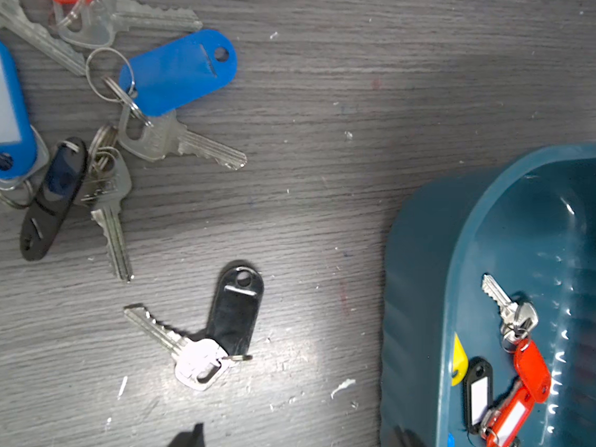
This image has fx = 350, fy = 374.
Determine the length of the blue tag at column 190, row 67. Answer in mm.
Around 43 mm.
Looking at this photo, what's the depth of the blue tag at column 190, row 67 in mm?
Around 145 mm.
